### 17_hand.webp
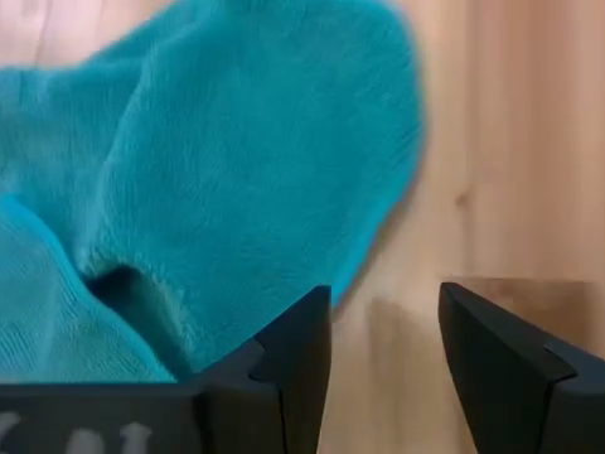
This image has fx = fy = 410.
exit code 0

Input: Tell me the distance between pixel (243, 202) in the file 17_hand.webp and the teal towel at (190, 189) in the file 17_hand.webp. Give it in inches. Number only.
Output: 0.8
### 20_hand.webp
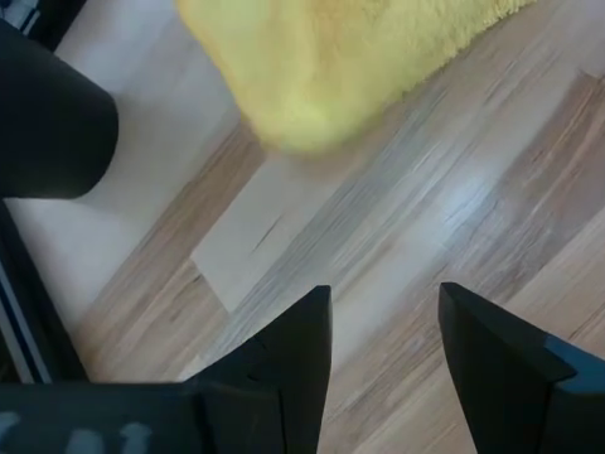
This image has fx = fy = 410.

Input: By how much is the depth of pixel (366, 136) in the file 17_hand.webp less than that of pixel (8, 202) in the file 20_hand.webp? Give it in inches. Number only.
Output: 7.9
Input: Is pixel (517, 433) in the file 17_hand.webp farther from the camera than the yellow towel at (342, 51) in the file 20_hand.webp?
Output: no
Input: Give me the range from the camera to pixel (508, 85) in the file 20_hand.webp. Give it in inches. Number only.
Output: 6.3
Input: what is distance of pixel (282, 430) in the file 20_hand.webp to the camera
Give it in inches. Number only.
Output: 2.3
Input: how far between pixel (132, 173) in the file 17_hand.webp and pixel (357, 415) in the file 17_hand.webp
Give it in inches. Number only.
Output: 4.4
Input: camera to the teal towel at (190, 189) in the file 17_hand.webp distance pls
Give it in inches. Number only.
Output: 6.0
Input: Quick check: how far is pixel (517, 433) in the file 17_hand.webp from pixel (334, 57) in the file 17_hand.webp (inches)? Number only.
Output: 5.0
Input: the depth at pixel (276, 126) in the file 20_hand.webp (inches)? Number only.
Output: 7.5
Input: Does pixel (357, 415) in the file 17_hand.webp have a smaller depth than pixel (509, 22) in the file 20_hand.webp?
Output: yes
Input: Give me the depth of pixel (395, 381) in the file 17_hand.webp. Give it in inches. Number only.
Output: 4.8
